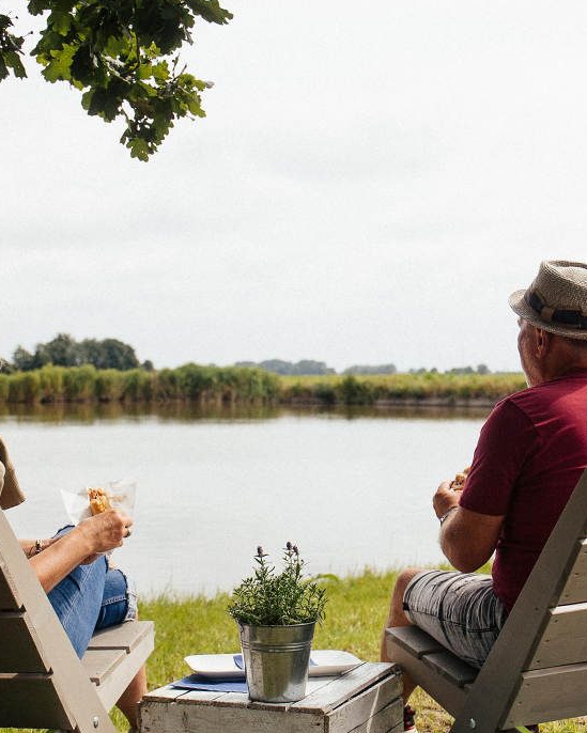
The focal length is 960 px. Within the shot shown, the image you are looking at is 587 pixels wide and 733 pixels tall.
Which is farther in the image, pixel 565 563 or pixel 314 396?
pixel 314 396

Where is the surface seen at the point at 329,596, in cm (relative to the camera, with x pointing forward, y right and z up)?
(751, 29, -183)

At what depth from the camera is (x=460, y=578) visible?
11.1 feet

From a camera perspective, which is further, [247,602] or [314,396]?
[314,396]

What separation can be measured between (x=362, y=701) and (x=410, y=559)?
7436 mm

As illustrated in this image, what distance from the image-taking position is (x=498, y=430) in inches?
118

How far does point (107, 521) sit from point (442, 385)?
39800 mm

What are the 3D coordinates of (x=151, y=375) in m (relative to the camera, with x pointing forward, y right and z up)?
(45.28, -6.73, -0.48)

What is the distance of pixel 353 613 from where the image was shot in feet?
21.6

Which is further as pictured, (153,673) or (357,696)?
(153,673)

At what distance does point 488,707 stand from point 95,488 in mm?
1394

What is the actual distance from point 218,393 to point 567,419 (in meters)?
43.6

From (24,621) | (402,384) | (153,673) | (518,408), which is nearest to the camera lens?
(24,621)

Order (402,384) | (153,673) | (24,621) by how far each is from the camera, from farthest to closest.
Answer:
(402,384) → (153,673) → (24,621)

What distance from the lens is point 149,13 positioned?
3597 millimetres

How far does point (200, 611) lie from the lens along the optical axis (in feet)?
22.5

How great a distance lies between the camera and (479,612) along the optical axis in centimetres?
312

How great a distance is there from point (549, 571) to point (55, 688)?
4.58 ft

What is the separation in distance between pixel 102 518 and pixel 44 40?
2.19 m

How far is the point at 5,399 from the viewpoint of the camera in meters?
43.4

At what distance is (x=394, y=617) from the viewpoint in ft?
12.2

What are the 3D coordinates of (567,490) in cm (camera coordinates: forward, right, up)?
(293, 82, -38)

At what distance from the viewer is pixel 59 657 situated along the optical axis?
267 centimetres
